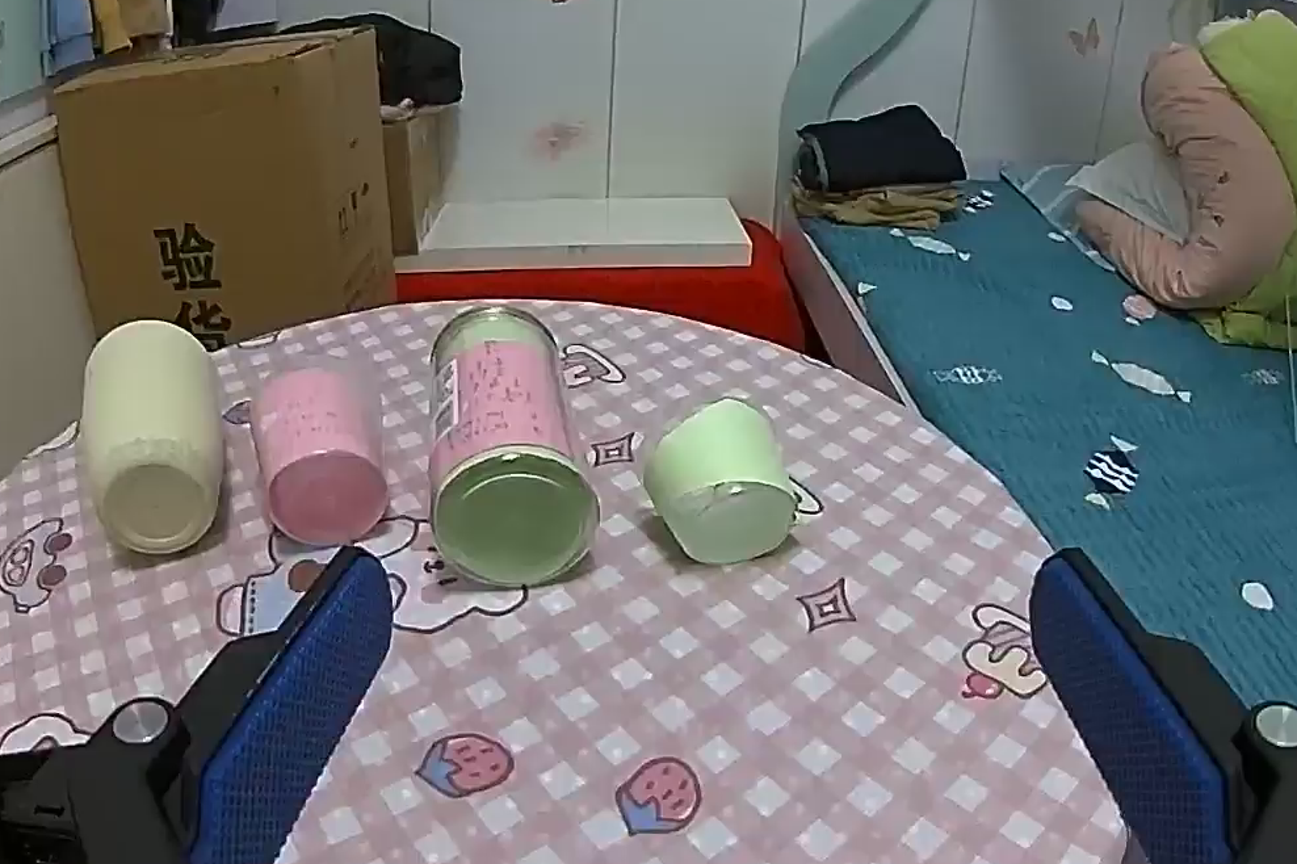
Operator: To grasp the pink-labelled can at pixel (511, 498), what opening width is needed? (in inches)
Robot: about 2.3 inches
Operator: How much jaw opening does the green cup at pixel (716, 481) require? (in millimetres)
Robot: about 56 millimetres
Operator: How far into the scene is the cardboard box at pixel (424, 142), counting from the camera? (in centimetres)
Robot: about 149.1 centimetres
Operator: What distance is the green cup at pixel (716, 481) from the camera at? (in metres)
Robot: about 0.320 metres
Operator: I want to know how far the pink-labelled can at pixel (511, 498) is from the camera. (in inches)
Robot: about 11.8 inches
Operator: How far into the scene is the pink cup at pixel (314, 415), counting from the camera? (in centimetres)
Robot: about 32.8 centimetres
